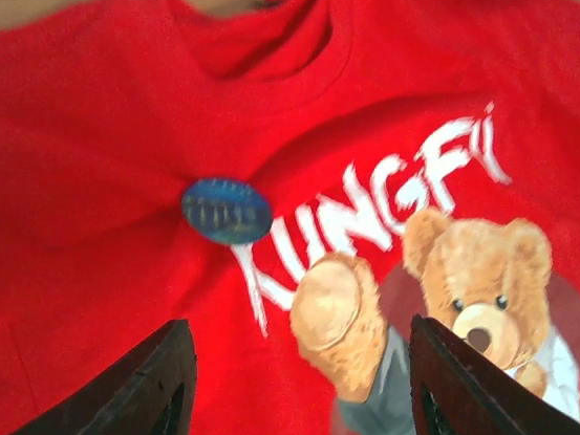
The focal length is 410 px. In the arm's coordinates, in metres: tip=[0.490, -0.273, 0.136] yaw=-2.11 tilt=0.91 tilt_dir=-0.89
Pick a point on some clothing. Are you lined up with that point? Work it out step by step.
Clothing: pixel (90, 152)
Where the gripper would land if it went straight down: (205, 357)
Offset right in the picture ~ -0.065 m
Offset up in the picture ~ 0.091 m
Picture right, in the arm's axes = (cos(yaw), sin(yaw)) = (cos(-2.11), sin(-2.11)) = (-0.513, -0.858)
Picture up, in the arm's axes = (-sin(yaw), cos(yaw)) = (0.858, -0.513)
Move = offset right * picture right + offset up * picture up = -0.065 * (-0.513, -0.858) + 0.091 * (0.858, -0.513) = (0.111, 0.009) m
Target = tip + move = (0.490, -0.273) + (0.111, 0.009) = (0.601, -0.264) m
Distance to move = sqrt(0.111**2 + 0.009**2) = 0.111 m
Lined up (within 0.02 m)? 0.111 >= 0.02, so no
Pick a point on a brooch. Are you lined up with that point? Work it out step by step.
Brooch: pixel (227, 211)
Where the gripper would land if it went straight down: (205, 357)
Offset right in the picture ~ 0.002 m
Offset up in the picture ~ 0.067 m
Picture right, in the arm's axes = (cos(yaw), sin(yaw)) = (cos(-2.11), sin(-2.11)) = (-0.513, -0.858)
Picture up, in the arm's axes = (-sin(yaw), cos(yaw)) = (0.858, -0.513)
Move = offset right * picture right + offset up * picture up = 0.002 * (-0.513, -0.858) + 0.067 * (0.858, -0.513) = (0.056, -0.036) m
Target = tip + move = (0.490, -0.273) + (0.056, -0.036) = (0.546, -0.309) m
Distance to move = sqrt(0.056**2 + (-0.036)**2) = 0.067 m
Lined up (within 0.02 m)? 0.067 >= 0.02, so no
